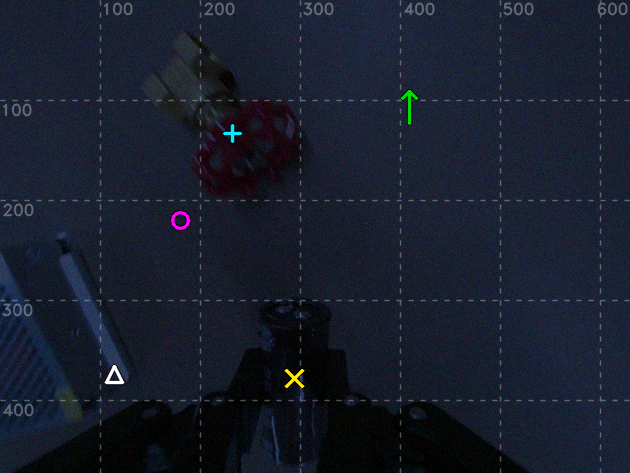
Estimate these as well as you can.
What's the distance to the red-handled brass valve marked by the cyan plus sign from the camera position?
148 mm

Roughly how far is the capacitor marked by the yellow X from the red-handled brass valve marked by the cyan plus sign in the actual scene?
98 mm

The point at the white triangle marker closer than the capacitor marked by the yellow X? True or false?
false

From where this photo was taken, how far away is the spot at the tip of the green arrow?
176 mm

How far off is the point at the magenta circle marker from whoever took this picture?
212 mm

